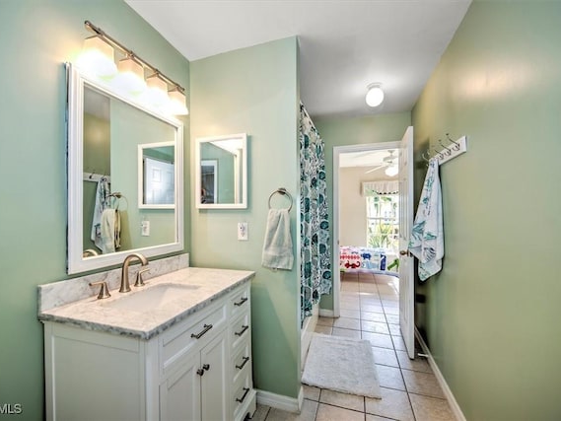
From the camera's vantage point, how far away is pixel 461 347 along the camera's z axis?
1.63 m

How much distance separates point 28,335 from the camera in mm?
917

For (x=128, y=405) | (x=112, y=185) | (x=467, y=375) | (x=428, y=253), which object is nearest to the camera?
(x=128, y=405)

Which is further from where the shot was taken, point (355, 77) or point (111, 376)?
point (355, 77)

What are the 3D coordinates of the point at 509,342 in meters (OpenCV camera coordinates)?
(1.02, 0.59, 1.15)

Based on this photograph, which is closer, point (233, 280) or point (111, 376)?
point (111, 376)

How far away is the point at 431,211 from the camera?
6.25ft

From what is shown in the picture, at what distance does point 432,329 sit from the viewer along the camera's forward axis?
7.34 feet

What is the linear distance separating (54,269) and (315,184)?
7.22 ft

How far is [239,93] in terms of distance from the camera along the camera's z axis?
1771 mm

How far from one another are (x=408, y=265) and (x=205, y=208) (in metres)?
1.93

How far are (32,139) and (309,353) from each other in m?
2.49

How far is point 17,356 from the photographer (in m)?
0.88

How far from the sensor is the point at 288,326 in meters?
1.68

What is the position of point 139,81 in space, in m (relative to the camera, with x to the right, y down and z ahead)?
(-0.80, -0.73, 1.34)

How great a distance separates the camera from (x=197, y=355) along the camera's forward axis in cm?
108

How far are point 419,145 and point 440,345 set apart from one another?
6.12 feet

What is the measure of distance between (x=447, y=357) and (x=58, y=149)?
107 inches

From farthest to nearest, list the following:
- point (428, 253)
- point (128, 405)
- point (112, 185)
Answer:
point (428, 253)
point (112, 185)
point (128, 405)

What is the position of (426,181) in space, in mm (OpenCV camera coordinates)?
(1154, -228, 2006)

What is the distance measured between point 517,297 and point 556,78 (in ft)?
2.78

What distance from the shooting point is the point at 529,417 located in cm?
102

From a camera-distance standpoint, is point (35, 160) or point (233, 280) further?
point (233, 280)
